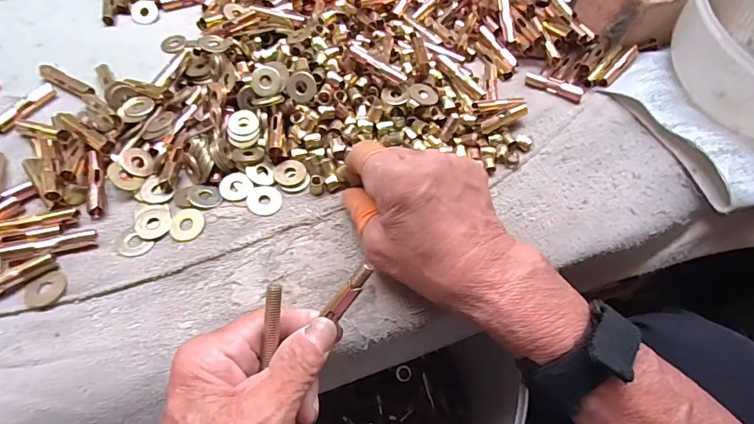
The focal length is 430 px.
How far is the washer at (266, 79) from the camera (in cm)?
31.6
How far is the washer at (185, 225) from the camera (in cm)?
27.4
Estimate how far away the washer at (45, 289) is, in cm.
24.6
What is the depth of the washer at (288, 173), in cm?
30.1
